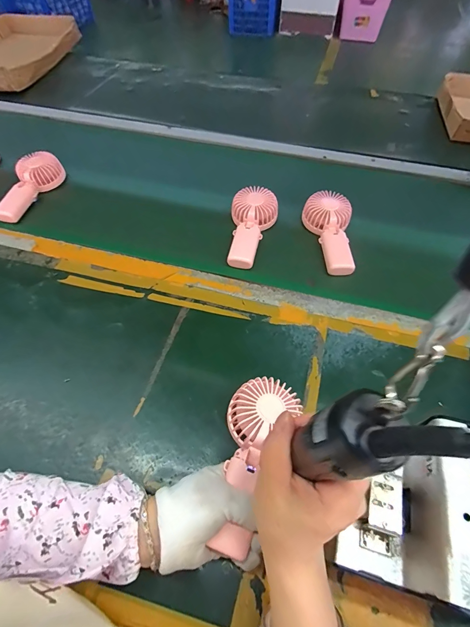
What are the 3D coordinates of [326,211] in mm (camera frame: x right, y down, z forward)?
(169, -188, 590)

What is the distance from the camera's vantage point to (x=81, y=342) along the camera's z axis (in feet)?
1.54

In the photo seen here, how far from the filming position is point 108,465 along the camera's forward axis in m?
0.38

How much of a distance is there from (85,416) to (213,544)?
0.22 metres

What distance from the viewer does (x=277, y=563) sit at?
23.2 cm

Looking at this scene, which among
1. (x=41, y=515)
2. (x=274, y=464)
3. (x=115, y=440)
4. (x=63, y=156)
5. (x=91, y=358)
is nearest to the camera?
(x=274, y=464)

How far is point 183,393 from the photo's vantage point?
17.03 inches

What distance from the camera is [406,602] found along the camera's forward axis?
1.018 ft

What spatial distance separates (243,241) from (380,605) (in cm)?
50.1

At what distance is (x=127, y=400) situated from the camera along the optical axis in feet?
1.40

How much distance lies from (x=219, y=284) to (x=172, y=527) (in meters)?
0.35

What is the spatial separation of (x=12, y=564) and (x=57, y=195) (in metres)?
0.65

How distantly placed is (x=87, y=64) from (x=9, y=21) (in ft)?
1.18

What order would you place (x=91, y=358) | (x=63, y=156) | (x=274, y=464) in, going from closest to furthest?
(x=274, y=464)
(x=91, y=358)
(x=63, y=156)

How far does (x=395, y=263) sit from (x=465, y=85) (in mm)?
715

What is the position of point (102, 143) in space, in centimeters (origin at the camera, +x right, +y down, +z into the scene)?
(-31.7, -40.9, 76.8)

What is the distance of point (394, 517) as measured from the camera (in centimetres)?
26.2

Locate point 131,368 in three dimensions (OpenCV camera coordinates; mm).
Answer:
(-146, 78, 451)

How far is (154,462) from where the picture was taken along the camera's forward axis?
38.3 centimetres

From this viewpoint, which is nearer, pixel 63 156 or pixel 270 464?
pixel 270 464

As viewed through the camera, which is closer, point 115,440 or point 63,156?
point 115,440

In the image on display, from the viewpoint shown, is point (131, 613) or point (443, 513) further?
point (131, 613)

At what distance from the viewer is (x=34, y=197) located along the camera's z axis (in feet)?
2.16
